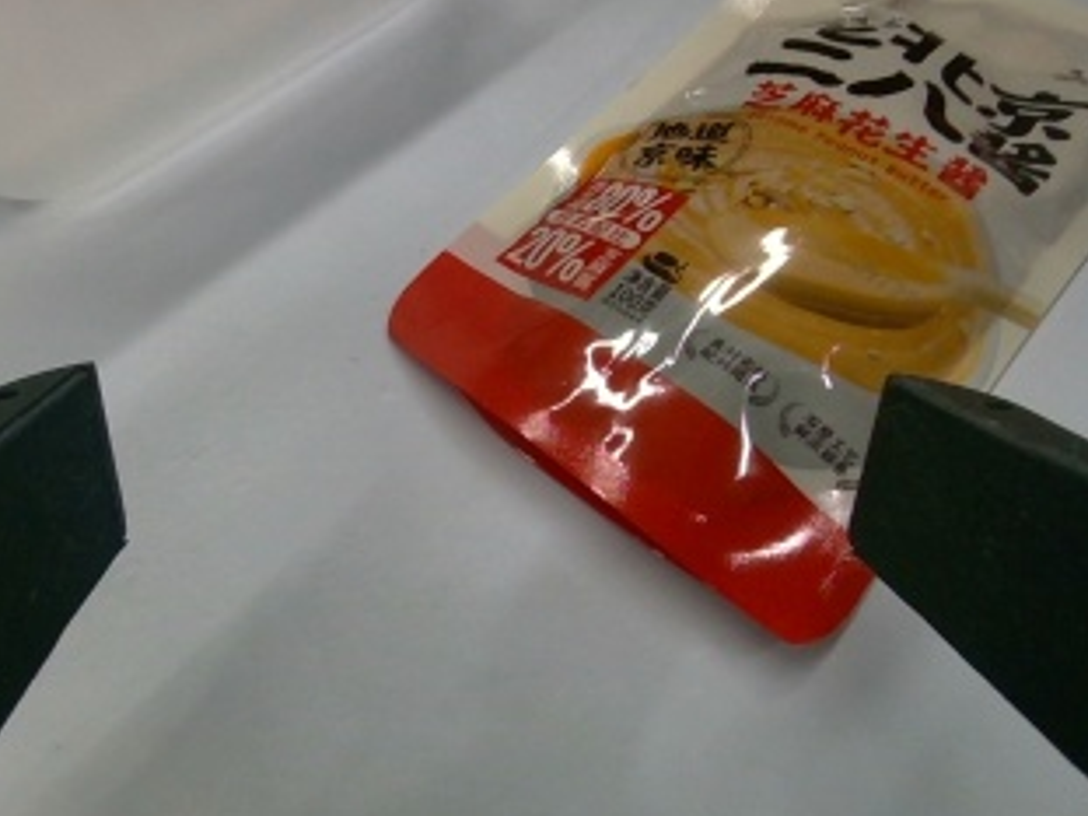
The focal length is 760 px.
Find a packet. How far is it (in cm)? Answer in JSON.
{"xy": [816, 222], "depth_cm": 13.1}
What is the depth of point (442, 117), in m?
0.18
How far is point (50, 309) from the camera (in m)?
0.16
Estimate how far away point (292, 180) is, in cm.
16.9
